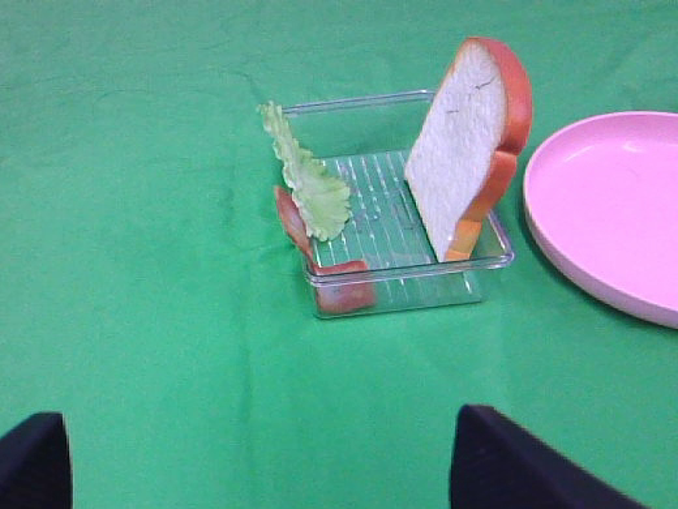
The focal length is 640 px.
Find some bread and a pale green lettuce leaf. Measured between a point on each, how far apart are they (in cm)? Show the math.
Bread: pixel (467, 146), depth ≈ 42.7 cm
Pale green lettuce leaf: pixel (320, 192), depth ≈ 51.9 cm
Offset across the image ≈ 9.0 cm
Depth offset = 51.9 - 42.7 = 9.2 cm
Straight-line distance = √(offset across the image² + depth offset²) = √(9.0² + 9.2²) = 12.9 cm
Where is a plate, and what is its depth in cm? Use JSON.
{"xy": [601, 179], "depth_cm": 51.0}
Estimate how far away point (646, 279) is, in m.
0.45
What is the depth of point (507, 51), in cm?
39.8
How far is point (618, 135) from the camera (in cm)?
52.3
